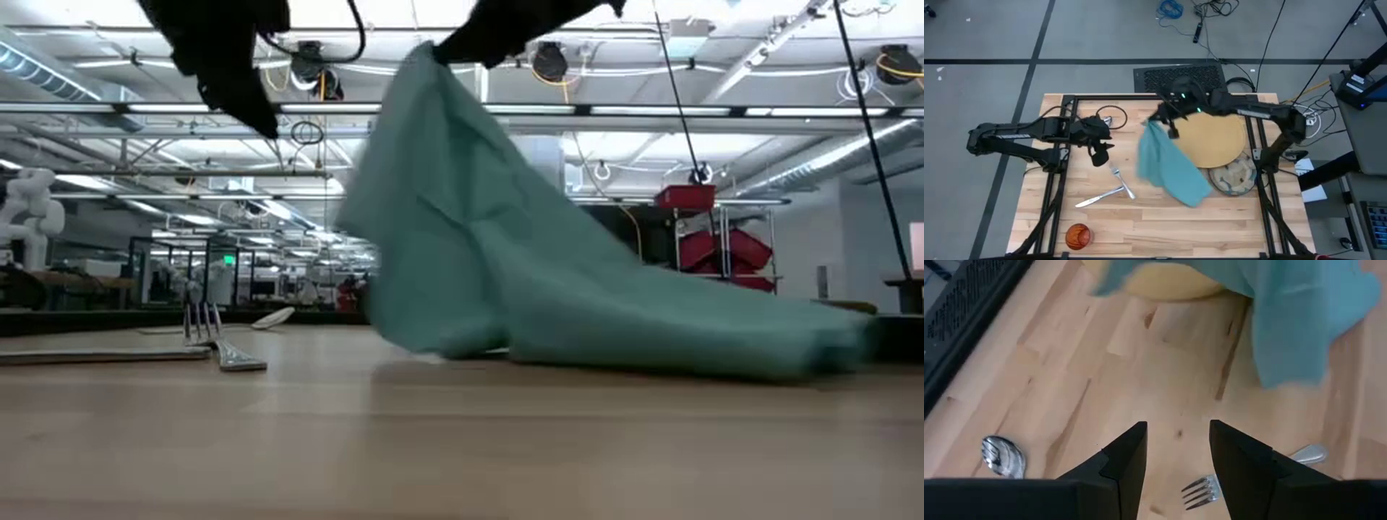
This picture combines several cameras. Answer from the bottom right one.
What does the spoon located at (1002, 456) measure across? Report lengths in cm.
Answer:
approx. 5.3cm
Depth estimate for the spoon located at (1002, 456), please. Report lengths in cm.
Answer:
approx. 27.4cm
